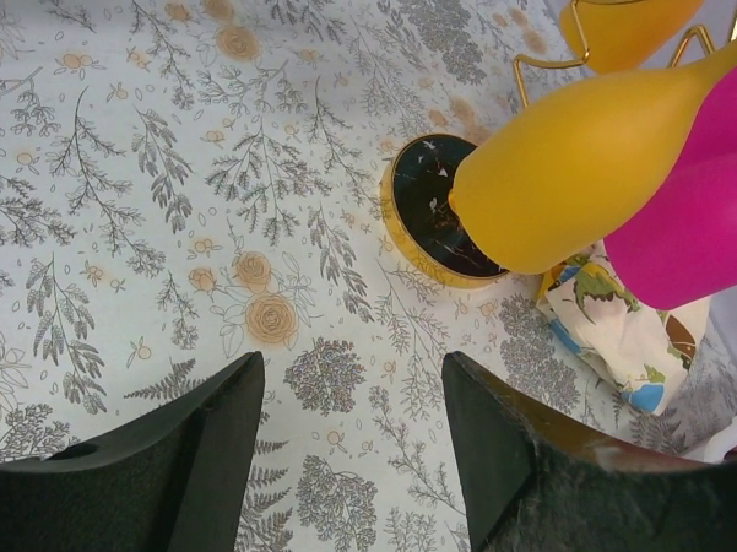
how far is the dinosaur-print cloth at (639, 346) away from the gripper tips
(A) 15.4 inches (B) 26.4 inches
A
